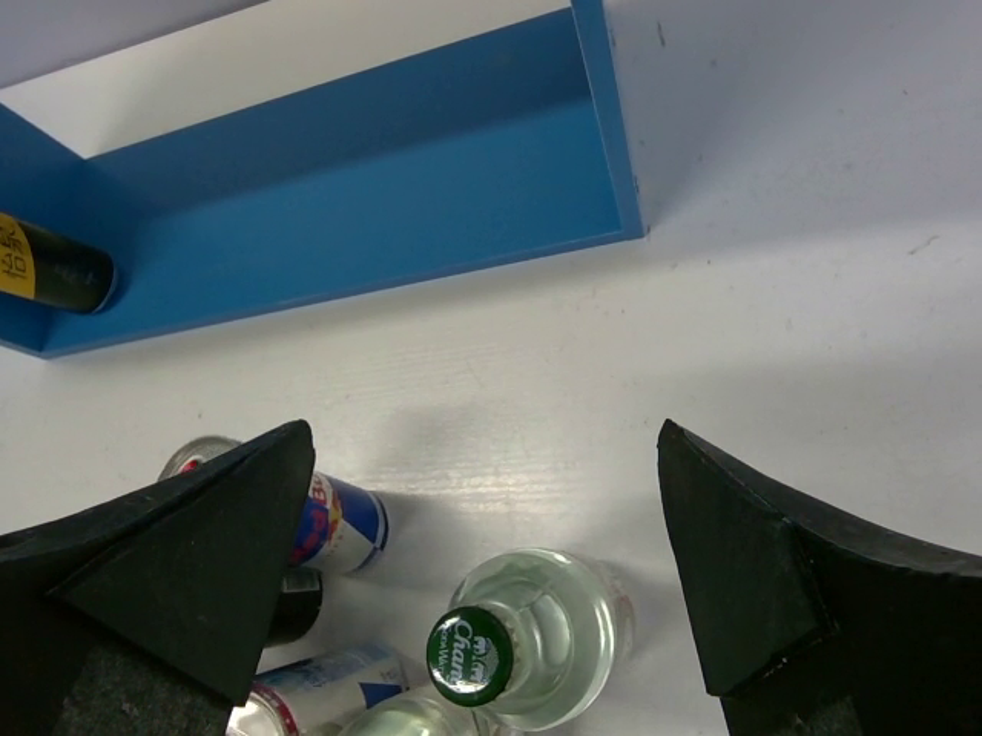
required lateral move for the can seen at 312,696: Left.
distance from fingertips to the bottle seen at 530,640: 8 centimeters.
